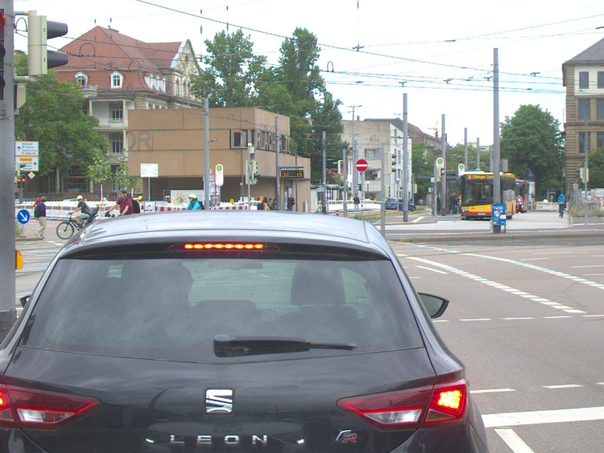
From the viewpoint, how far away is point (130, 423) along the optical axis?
13.8 ft

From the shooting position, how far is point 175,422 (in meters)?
4.21

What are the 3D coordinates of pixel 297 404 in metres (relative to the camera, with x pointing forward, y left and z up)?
(4.23, 0.01, -0.51)

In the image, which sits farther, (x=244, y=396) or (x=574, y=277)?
(x=574, y=277)

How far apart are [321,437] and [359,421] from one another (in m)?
0.14

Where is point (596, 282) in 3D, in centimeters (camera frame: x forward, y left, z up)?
(2701, -547, -103)

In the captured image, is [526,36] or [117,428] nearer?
[117,428]

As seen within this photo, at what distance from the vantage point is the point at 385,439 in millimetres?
4369

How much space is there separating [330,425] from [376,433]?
17cm

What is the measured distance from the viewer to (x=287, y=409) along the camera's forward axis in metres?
4.22

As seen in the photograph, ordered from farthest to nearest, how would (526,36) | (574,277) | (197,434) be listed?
(526,36) → (574,277) → (197,434)

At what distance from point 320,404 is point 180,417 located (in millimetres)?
413

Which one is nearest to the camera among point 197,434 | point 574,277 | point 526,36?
point 197,434

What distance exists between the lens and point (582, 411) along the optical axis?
35.3 ft

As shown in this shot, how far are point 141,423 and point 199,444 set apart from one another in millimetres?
178

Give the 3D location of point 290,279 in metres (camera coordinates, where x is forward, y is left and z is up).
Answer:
(4.75, 0.04, -0.17)

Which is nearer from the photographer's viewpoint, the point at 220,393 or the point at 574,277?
the point at 220,393

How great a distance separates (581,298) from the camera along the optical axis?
22964mm

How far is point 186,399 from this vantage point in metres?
4.21

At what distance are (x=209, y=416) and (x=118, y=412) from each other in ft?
0.85

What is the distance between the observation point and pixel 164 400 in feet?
13.8

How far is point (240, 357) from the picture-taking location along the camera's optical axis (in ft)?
14.2

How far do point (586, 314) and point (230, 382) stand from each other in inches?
660
